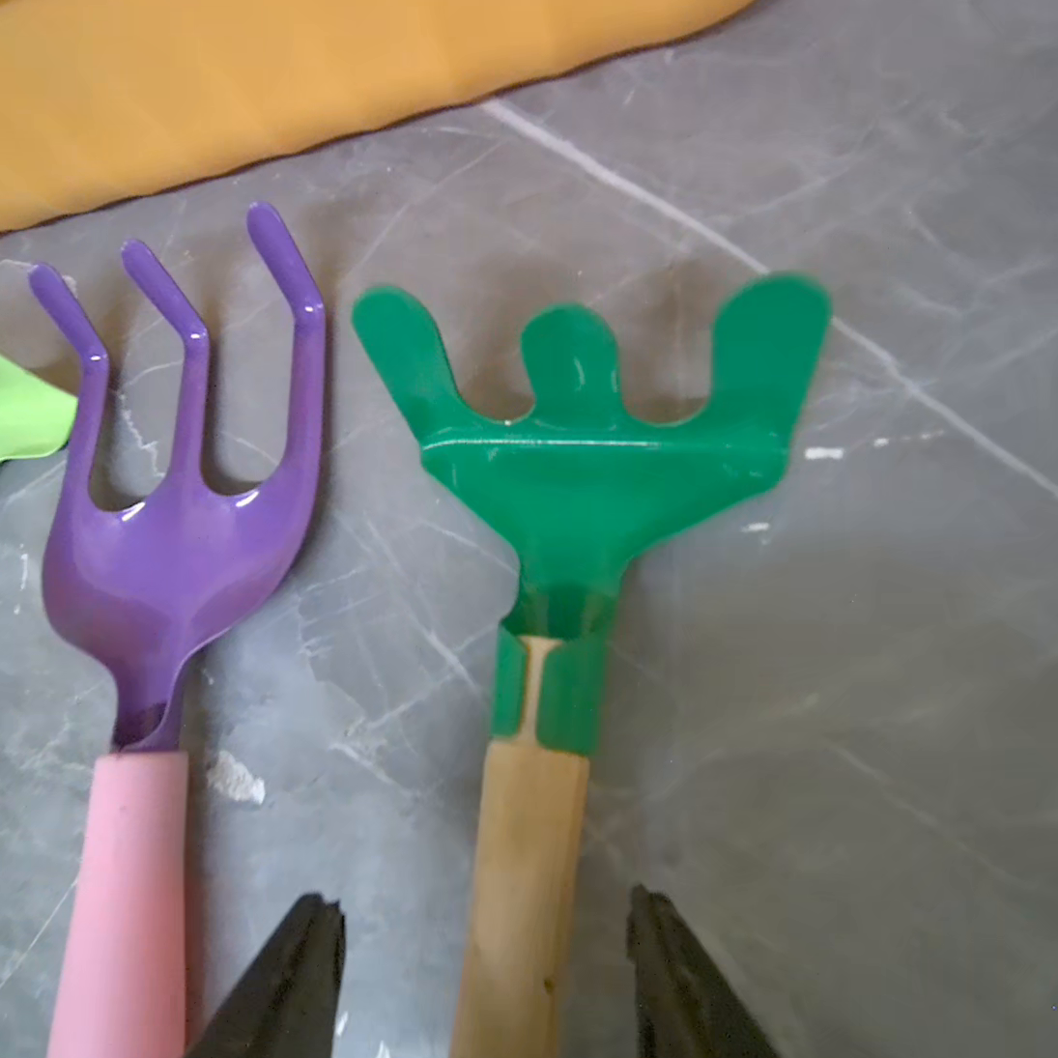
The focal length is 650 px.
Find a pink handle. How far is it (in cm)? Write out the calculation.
Position in the image: (116, 1031)
Edge pixels: (67, 936), (184, 954)
Size in pixels = √((184 − 67)² + (954 − 936)²) = 118 px
Actual size ≈ 2.3 cm
Distance from the camera = focal length × actual size / size in pixels = 650 × 2.3 / 118 = 12.7 cm
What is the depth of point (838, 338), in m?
0.124
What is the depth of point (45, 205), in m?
0.174
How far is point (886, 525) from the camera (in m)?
0.115
